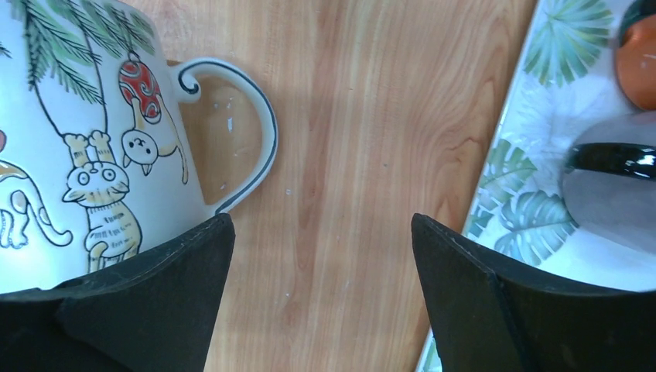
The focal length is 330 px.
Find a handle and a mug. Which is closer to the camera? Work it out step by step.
Handle: pixel (623, 159), depth ≈ 15.0 cm
Mug: pixel (101, 194), depth ≈ 10.9 cm
Compare the depths: 10.9 < 15.0
Answer: mug
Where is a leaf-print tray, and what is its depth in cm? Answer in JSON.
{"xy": [565, 94], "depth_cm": 21.8}
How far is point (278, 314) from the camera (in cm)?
22.1
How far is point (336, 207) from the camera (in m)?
0.216
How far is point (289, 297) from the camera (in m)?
0.220
